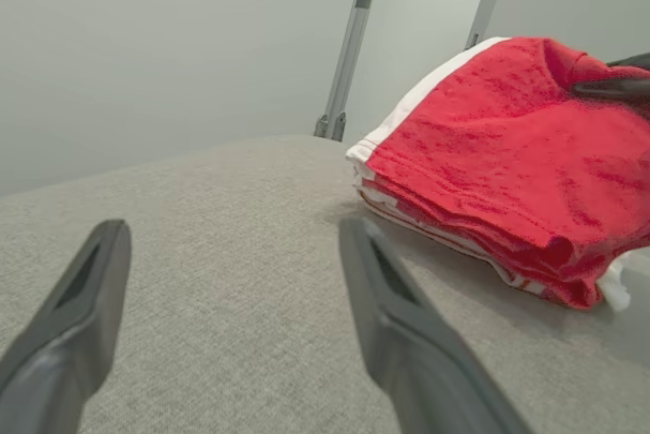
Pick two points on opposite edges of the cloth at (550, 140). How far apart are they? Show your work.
Real size ≈ 13.9 cm
Edges: (486, 259), (595, 58)
Apparent size = √((595 − 486)² + (259 − 58)²) = 229 px
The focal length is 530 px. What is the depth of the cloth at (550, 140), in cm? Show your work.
Depth = focal length × real size / apparent size = 530 × 13.9 / 229 = 32.2 cm
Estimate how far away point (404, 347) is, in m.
0.074
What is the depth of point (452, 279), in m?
0.321
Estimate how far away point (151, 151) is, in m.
0.841
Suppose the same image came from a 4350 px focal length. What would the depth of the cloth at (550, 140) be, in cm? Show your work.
Depth = focal length × real size / apparent size = 4350 × 13.9 / 229 = 264.0 cm
